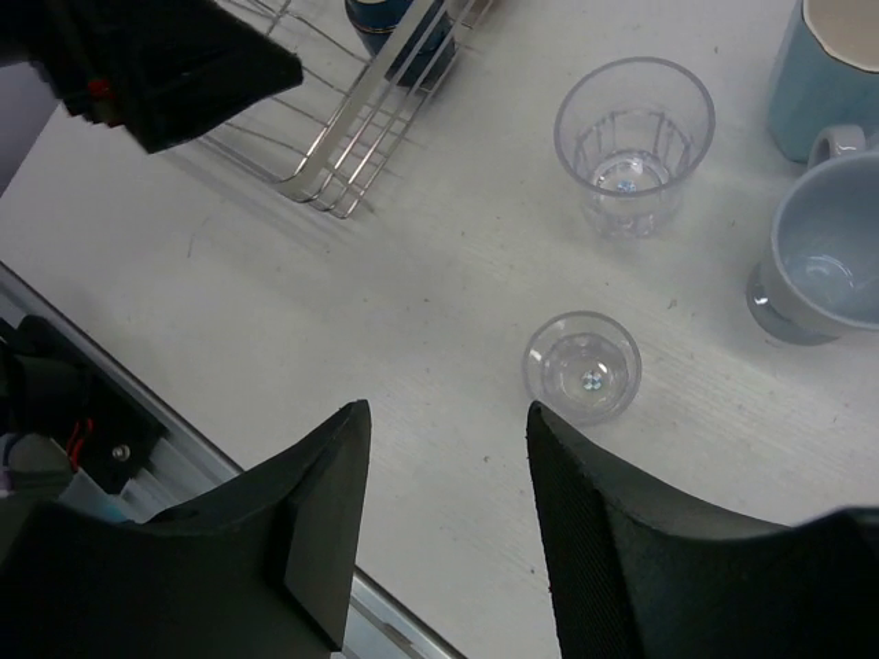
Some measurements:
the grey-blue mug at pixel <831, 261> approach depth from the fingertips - 15.1 centimeters
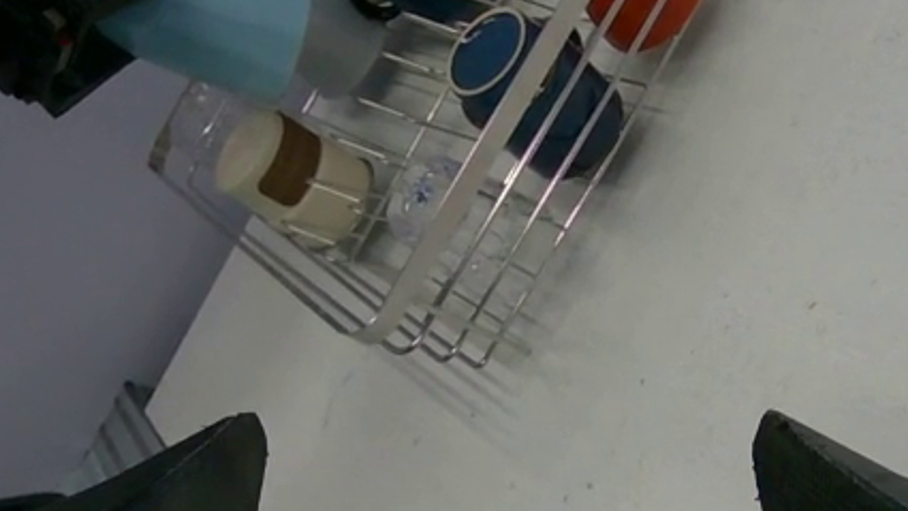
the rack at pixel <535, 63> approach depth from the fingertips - 24.5 centimeters
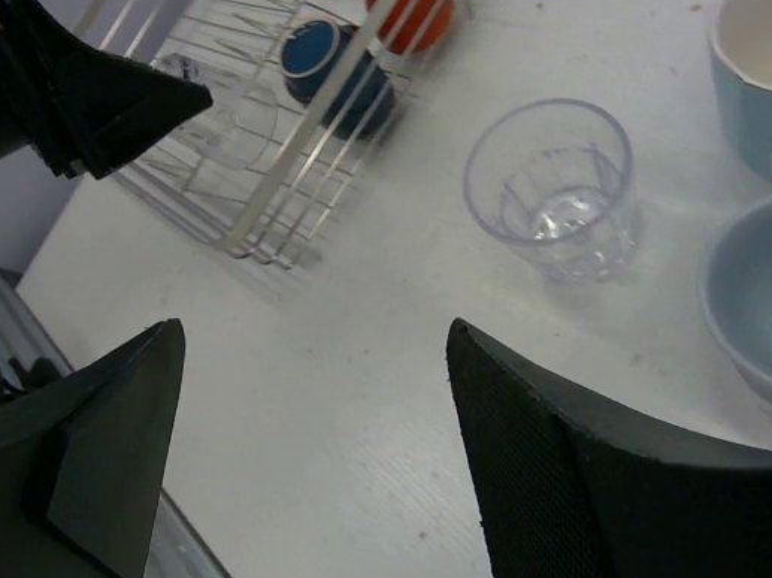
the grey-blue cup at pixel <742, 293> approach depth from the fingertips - 6.4 centimeters
